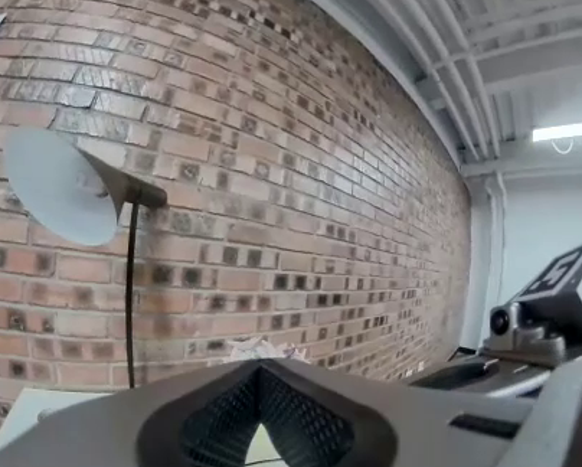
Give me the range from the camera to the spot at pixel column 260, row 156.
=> It's roughly 580 mm from the lens.
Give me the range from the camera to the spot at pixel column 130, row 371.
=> It's roughly 294 mm from the lens.
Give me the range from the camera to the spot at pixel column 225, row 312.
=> It's roughly 500 mm from the lens.
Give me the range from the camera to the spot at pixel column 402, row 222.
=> It's roughly 1120 mm from the lens.
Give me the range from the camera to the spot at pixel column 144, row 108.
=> It's roughly 388 mm from the lens.
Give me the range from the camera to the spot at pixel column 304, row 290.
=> It's roughly 667 mm from the lens.
